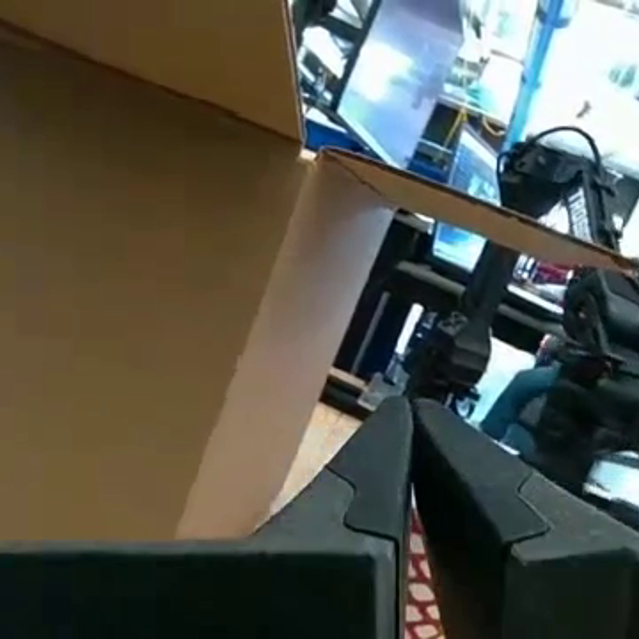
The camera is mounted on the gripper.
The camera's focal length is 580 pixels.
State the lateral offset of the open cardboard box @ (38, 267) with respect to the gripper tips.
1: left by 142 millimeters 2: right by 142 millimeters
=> 1
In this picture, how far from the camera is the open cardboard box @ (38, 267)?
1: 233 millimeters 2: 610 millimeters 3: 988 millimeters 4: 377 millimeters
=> 1
